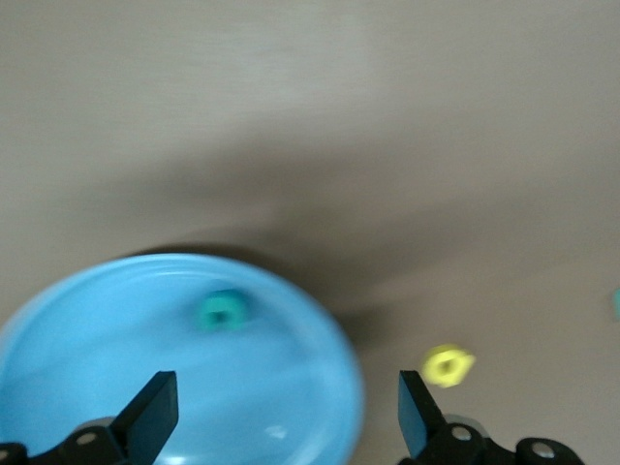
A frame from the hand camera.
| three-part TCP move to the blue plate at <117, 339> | Left by 10 cm, up by 0 cm, forward by 5 cm |
